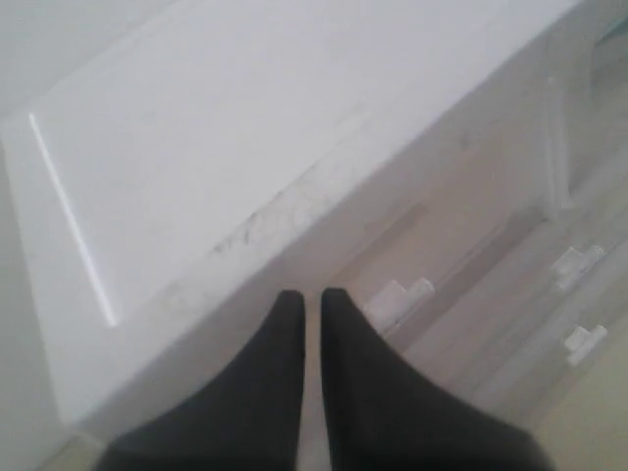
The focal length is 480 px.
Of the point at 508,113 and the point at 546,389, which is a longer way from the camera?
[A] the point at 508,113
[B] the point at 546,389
B
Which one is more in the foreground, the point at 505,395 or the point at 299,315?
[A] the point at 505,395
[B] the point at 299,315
B
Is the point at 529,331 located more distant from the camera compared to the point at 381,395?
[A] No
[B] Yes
B
